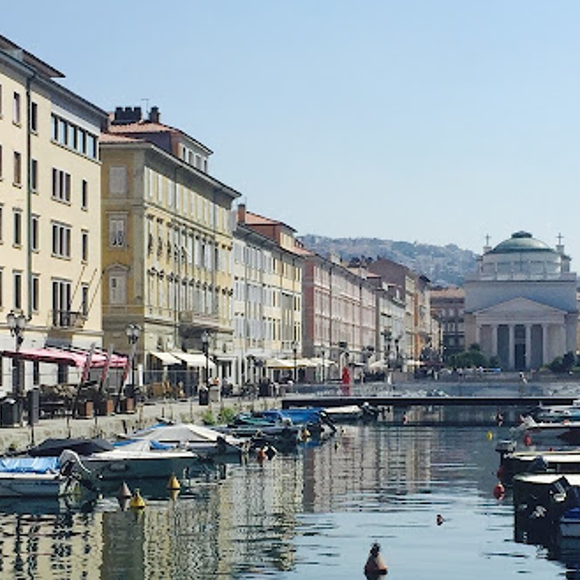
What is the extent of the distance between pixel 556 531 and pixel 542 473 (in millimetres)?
11859

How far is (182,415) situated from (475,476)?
24376 millimetres

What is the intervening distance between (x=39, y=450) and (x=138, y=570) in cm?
2028

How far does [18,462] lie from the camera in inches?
1760

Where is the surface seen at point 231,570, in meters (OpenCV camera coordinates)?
(-1.24, 6.00, 30.23)

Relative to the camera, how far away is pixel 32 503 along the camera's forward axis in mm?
42708

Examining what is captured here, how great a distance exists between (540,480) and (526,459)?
1032 cm

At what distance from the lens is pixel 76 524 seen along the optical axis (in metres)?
39.0

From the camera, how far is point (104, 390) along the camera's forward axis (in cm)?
7931

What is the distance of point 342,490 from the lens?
1985 inches

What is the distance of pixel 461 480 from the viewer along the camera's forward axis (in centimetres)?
5462

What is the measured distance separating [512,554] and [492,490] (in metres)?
17.2

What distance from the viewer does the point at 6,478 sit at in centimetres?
4312

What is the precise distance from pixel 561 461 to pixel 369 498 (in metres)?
7.29

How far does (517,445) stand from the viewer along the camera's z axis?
67128 millimetres

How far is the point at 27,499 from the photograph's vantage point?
43.0m

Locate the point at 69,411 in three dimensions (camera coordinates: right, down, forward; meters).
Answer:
(-10.73, 5.97, 69.73)

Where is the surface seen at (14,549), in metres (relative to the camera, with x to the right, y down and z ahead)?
(-6.48, 6.12, 33.59)
